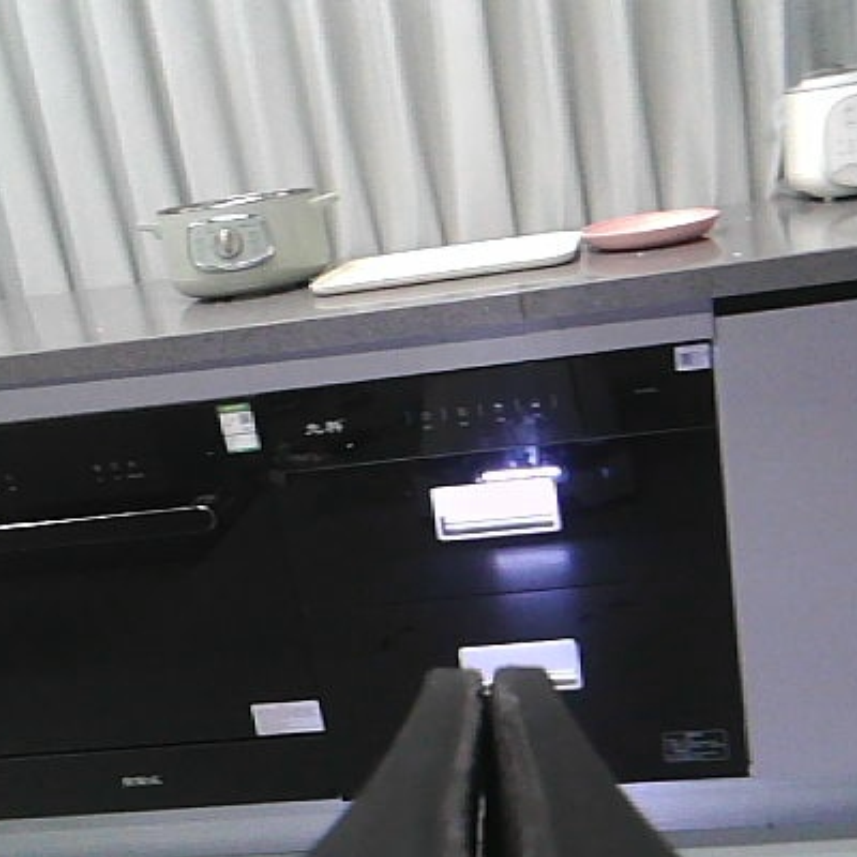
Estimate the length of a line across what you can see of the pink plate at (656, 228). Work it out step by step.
Actual span ~ 17.6 cm
Edges: (586, 240), (715, 219)
Span in pixels = sqrt((715 - 586)**2 + (240 - 219)**2) = 131 px
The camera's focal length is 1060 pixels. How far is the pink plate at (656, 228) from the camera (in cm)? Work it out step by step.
Distance = focal length * actual span / span in pixels = 1060 * 17.6 / 131 = 142.4 cm
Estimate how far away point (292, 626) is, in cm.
148.2
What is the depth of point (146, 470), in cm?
142.1
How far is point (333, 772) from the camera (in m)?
1.565
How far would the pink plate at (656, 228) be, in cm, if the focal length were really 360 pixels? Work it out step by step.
Distance = focal length * actual span / span in pixels = 360 * 17.6 / 131 = 48.4 cm
